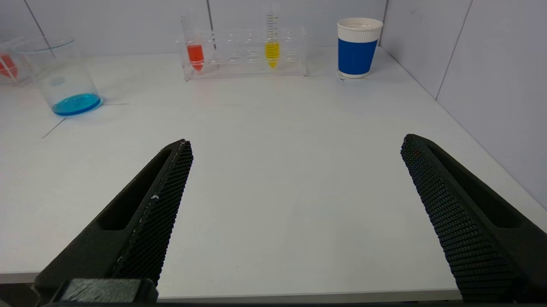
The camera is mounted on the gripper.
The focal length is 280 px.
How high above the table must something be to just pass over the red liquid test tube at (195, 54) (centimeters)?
5.6 centimeters
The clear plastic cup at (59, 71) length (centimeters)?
13.2 centimeters
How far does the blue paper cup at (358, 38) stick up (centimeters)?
9.0 centimeters
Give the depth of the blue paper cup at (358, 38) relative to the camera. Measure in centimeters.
46.3 centimeters
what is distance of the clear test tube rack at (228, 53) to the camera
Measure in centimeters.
58.2 centimeters
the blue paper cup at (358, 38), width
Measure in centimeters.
6.2 centimeters
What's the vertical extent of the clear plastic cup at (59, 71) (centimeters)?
10.3 centimeters
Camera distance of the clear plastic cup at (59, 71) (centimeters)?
40.4 centimeters
